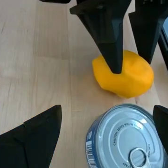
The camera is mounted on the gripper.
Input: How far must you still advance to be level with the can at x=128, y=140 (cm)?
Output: 3 centimeters.
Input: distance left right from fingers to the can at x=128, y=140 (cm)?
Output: 3 centimeters right.
